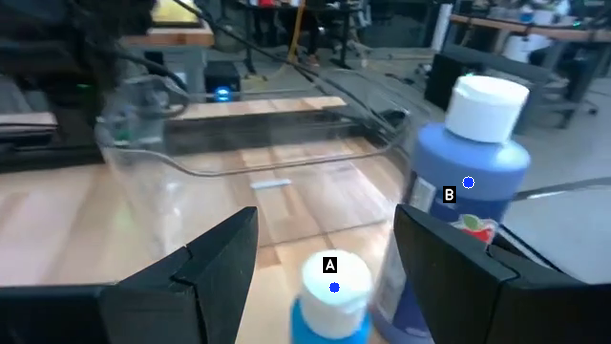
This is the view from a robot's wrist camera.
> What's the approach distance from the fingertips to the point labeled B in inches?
1.0
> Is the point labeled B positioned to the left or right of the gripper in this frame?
right
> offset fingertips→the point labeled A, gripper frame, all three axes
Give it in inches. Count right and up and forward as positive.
(0.0, -1.0, -0.1)
